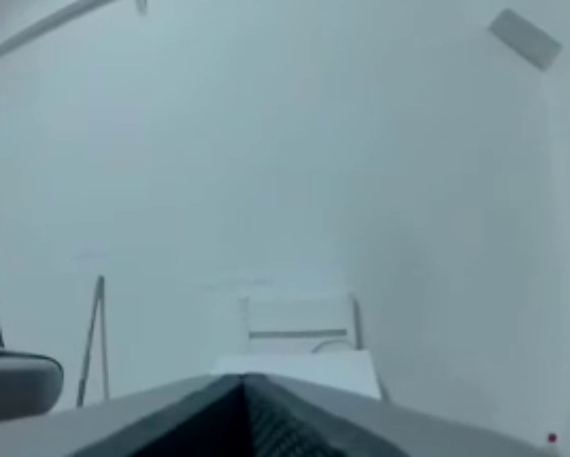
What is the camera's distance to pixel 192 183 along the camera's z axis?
1.03 meters

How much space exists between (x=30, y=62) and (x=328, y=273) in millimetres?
1601

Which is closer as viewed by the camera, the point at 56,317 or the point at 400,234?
the point at 400,234

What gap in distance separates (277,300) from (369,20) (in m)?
0.95

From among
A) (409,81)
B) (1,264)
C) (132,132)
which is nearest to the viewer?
(409,81)

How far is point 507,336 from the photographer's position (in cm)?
91.5

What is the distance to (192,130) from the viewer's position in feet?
3.35

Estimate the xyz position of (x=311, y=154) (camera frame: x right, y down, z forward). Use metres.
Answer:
(0.084, -0.228, 0.974)

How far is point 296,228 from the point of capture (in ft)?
3.25

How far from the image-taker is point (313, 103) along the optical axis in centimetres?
96.4

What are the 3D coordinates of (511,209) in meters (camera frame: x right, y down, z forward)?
(0.698, -0.052, 0.899)

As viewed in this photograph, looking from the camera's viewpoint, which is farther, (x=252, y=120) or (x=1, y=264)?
(x=1, y=264)

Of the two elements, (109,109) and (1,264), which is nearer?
(109,109)

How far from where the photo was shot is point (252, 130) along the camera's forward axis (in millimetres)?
994

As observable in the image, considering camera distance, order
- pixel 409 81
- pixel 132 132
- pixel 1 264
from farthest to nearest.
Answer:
pixel 1 264, pixel 132 132, pixel 409 81

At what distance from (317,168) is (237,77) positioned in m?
0.41

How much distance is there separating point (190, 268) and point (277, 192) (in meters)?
0.39

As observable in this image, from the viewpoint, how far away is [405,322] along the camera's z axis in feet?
3.14

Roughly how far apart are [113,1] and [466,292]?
1704mm

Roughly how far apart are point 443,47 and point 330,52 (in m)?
0.36

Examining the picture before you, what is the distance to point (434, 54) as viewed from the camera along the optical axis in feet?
2.97

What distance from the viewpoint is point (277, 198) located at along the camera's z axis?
0.99 metres

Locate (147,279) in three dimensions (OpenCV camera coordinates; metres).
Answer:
(-0.484, 0.186, 1.073)
